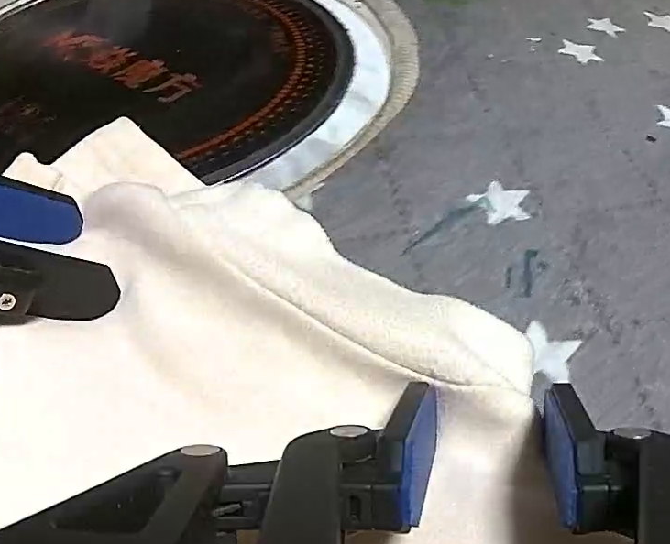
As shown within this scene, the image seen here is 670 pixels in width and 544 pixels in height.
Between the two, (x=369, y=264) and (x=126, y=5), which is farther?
(x=126, y=5)

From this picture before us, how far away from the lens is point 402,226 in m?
0.23

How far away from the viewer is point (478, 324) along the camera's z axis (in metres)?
0.17

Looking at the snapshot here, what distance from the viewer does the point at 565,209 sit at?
0.24 metres

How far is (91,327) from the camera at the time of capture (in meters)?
0.18

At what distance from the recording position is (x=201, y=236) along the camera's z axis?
0.19m

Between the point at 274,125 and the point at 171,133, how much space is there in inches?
1.73

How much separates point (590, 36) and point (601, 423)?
0.25 meters

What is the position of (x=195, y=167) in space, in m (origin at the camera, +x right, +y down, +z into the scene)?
(-0.055, -0.040, 0.262)

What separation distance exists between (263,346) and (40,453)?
65 mm

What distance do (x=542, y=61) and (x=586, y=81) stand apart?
1.00 inches

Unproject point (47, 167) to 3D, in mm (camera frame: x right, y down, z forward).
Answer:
(-113, -38, 245)

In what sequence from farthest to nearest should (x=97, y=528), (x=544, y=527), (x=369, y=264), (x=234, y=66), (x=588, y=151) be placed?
(x=234, y=66), (x=588, y=151), (x=369, y=264), (x=544, y=527), (x=97, y=528)

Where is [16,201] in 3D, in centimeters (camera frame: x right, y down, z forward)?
(-10.3, -2.1, 20.0)

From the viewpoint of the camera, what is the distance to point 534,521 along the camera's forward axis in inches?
5.54

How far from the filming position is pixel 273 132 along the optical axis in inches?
10.98

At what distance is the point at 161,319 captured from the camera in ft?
0.60

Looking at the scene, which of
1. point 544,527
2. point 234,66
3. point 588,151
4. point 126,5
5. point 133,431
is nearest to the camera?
point 544,527

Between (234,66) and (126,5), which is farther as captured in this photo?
(126,5)

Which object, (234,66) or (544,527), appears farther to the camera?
(234,66)

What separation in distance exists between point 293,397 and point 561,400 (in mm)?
68

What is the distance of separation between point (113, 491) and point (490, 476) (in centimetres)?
9.4

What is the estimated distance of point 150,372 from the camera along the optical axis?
172 millimetres
